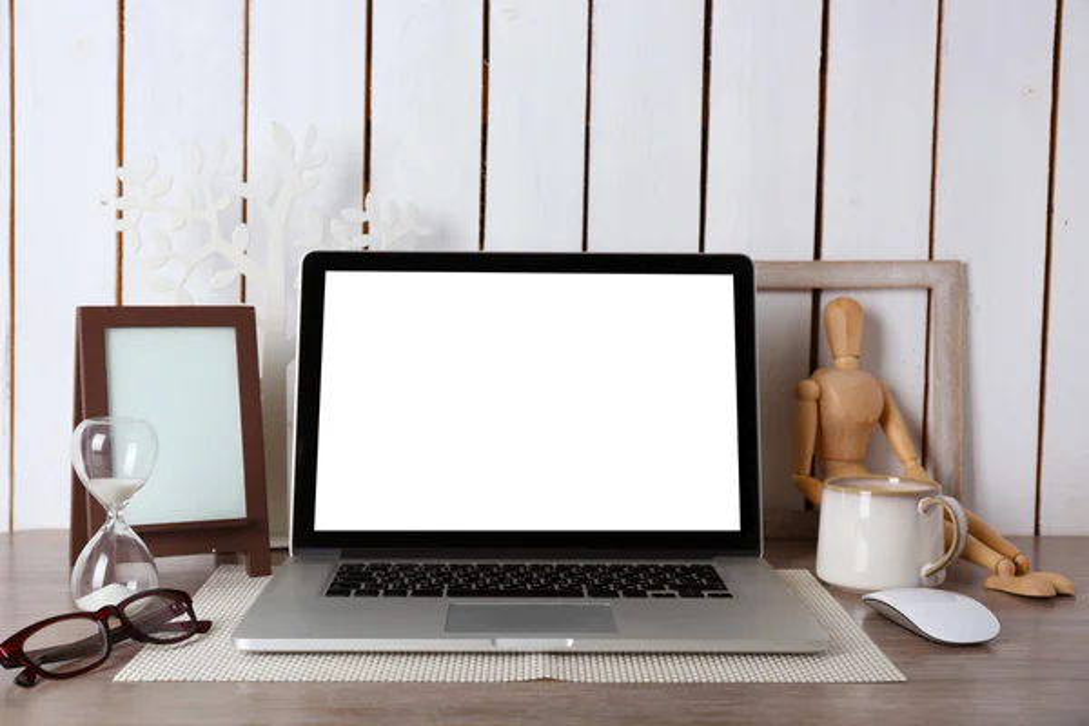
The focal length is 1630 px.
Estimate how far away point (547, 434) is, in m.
1.197
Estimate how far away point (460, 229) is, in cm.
133.0
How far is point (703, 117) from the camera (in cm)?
132.9
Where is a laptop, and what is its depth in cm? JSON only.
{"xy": [529, 460], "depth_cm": 119.2}
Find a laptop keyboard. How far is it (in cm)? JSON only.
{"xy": [521, 581], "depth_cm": 111.3}
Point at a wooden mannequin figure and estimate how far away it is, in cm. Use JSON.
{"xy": [846, 443], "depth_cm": 130.0}
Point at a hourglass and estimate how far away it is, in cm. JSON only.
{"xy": [113, 489], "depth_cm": 108.5}
